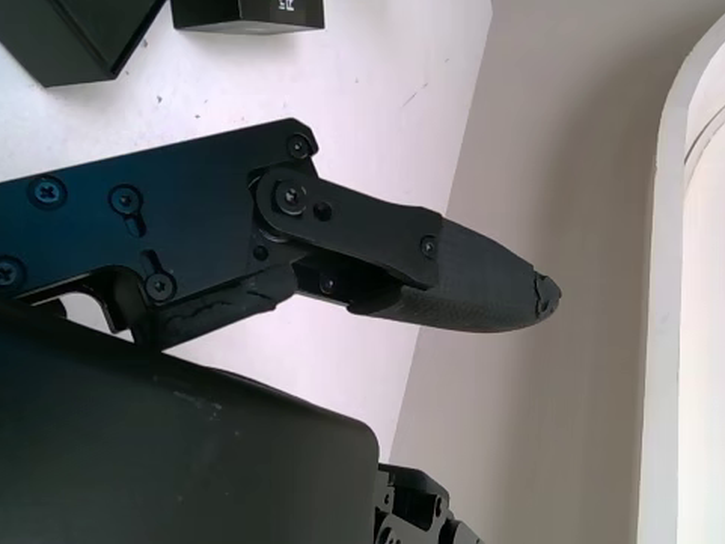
[INFO] range to the spot at (357, 177): 54 cm.
[INFO] camera depth of the spot at (318, 320): 49 cm.
[INFO] the spot at (318, 320) / the spot at (477, 163) distance: 69 cm.
[INFO] the spot at (477, 163) camera distance: 110 cm.
[INFO] the spot at (332, 127)/the spot at (532, 183) closer to camera: The spot at (332, 127).
[INFO] range the spot at (357, 177) to the spot at (669, 155): 65 cm.
